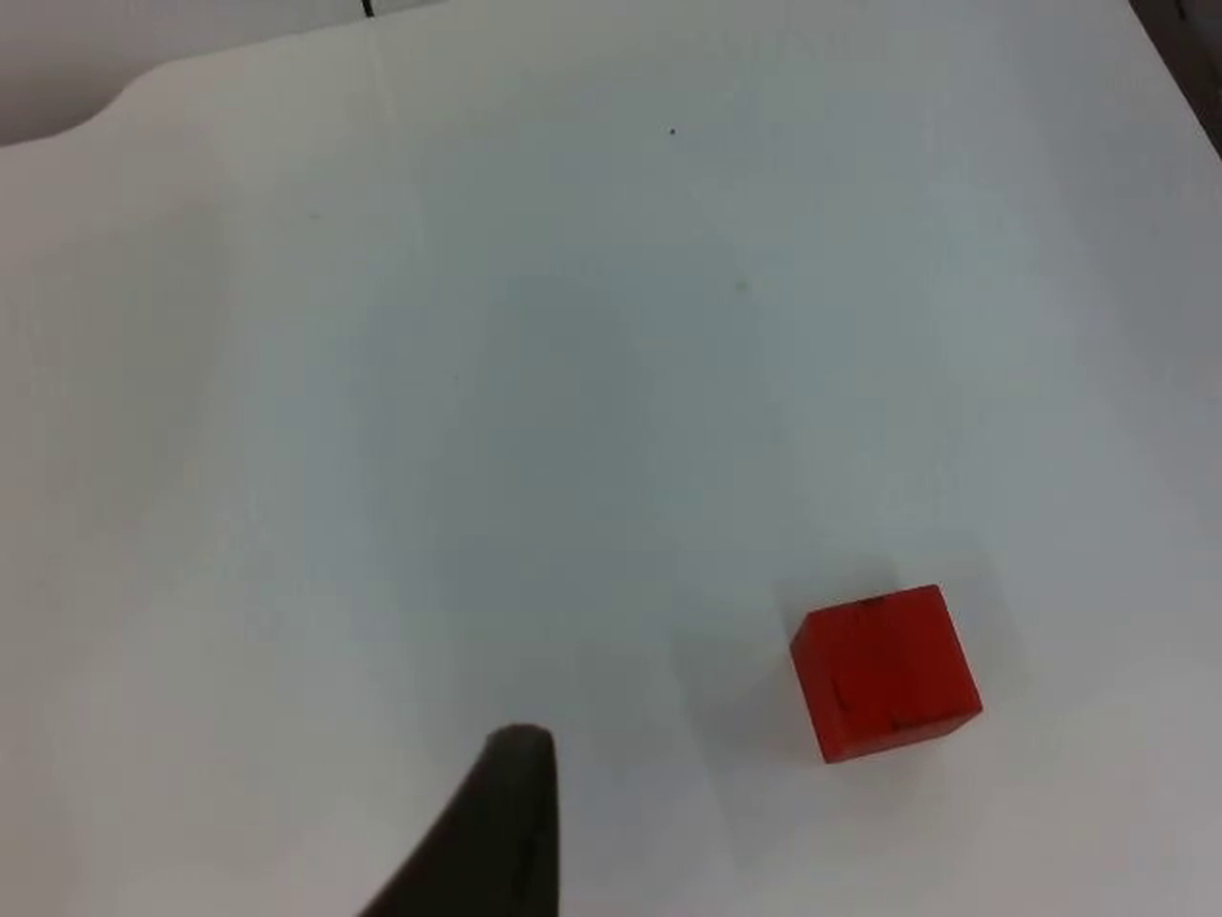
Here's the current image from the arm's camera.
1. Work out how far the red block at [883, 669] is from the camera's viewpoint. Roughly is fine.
Estimated at 41 cm.
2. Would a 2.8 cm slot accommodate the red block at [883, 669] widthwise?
no
